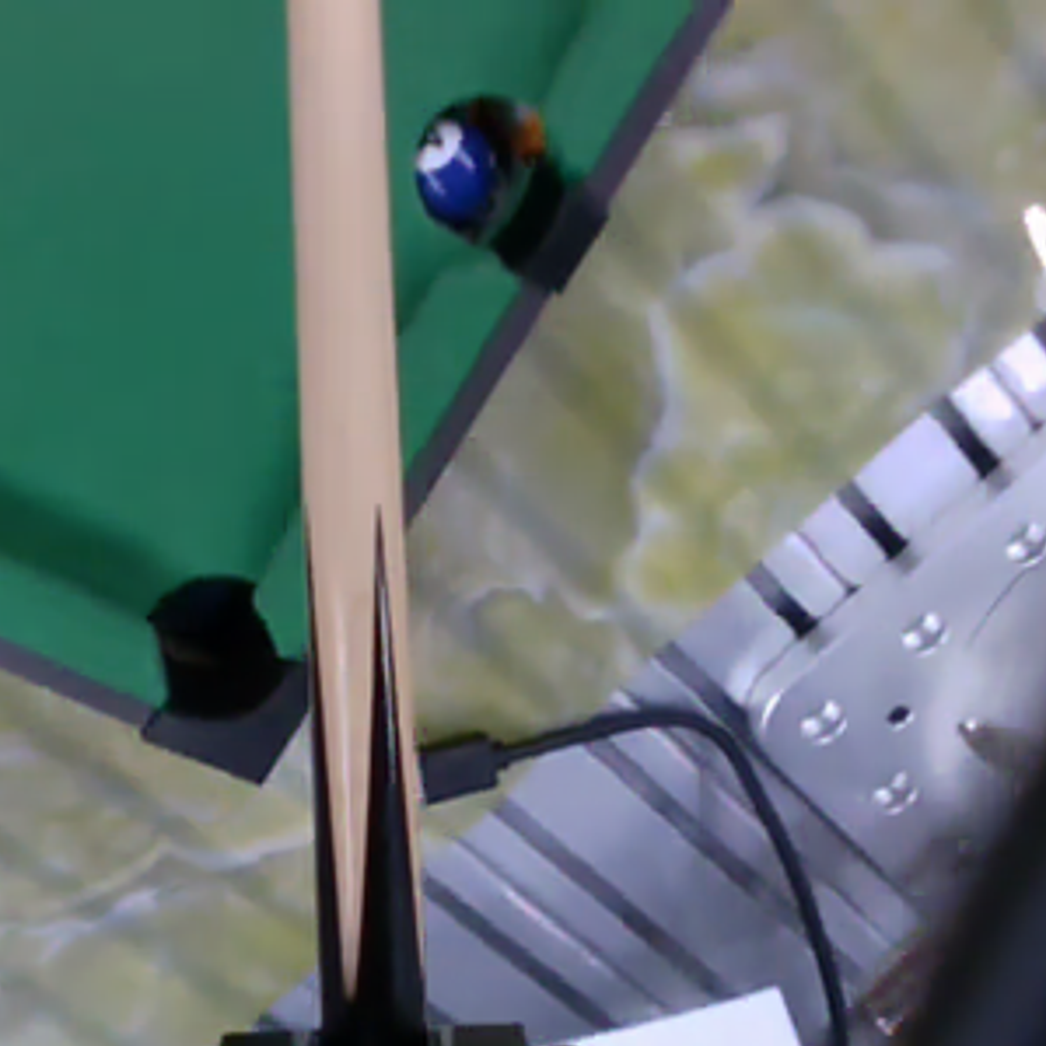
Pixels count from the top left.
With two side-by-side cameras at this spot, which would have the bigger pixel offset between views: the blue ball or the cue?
The cue.
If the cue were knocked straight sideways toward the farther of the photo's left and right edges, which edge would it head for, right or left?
Right.
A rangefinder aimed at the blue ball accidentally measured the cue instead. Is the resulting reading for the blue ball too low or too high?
Too low.
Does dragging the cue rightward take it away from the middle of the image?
No.
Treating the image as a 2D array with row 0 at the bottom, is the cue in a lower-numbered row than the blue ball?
Yes.
